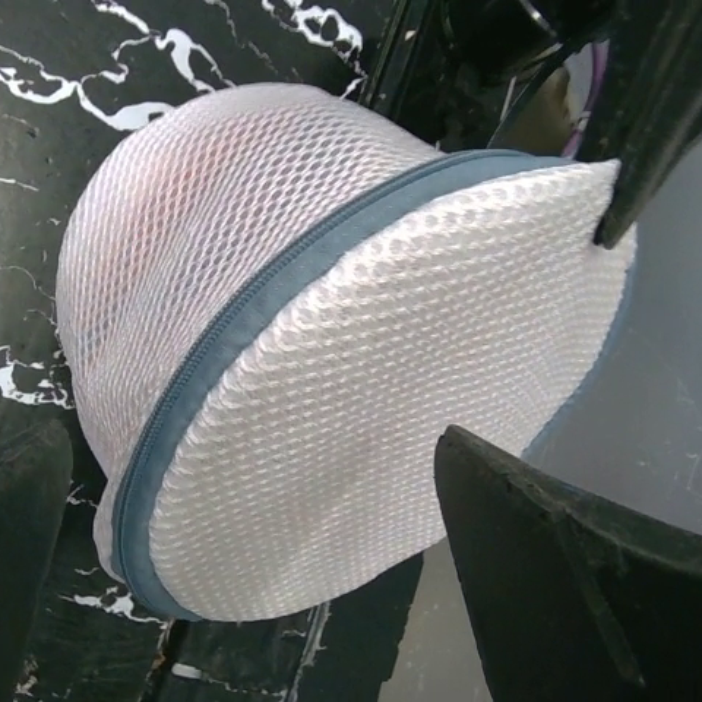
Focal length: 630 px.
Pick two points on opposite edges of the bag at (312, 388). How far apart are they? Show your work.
True span: about 15.1 cm
Opposite edges: (256, 619), (380, 117)
Span in pixels = sqrt((380 - 256)^2 + (619 - 117)^2) = 517 px
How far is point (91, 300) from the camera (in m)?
0.195
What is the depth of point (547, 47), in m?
0.339
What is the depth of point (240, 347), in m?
0.122
